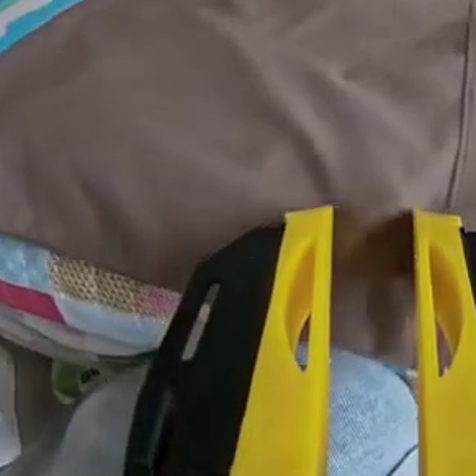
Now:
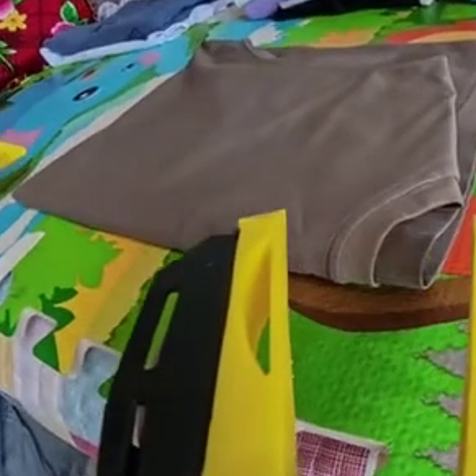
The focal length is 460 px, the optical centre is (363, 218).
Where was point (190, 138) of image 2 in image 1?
[118, 2]
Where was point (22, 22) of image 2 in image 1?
out of view
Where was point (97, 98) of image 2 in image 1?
out of view
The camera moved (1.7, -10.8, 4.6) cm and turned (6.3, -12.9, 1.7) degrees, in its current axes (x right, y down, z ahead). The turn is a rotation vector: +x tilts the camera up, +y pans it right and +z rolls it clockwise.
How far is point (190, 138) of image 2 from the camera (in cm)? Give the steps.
Same point in image 1: (118, 2)
Lens distortion: too large to triangulate
Estimated depth ≈ 54.0 cm
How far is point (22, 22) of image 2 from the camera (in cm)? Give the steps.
Same point in image 1: out of view, so can't triangulate
Estimated depth ≈ 120.7 cm
